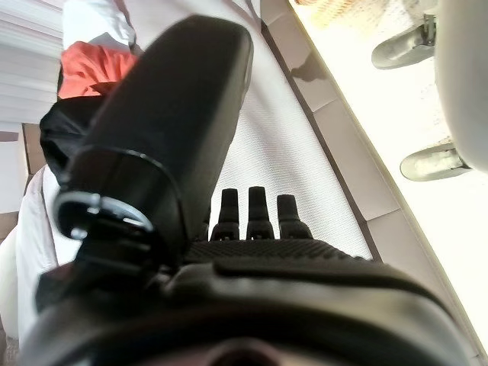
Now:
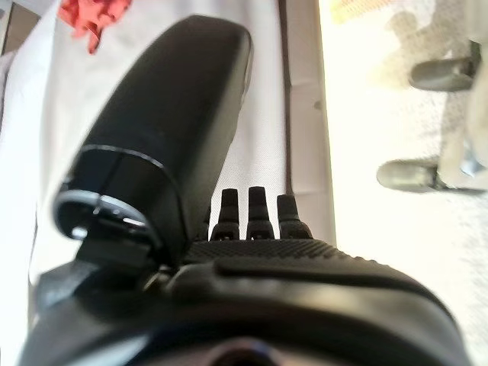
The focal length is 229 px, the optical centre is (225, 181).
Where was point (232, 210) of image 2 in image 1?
on the gripper
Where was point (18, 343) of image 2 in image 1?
out of view
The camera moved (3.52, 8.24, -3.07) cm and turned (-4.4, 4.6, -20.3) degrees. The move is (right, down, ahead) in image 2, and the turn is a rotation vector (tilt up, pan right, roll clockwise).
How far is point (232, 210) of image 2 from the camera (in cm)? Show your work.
In image 1: it moves with the camera, so can't triangulate
Estimated depth: about 14.3 cm
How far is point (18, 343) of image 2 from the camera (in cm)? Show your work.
In image 1: out of view, so can't triangulate
Estimated depth: about 45.4 cm
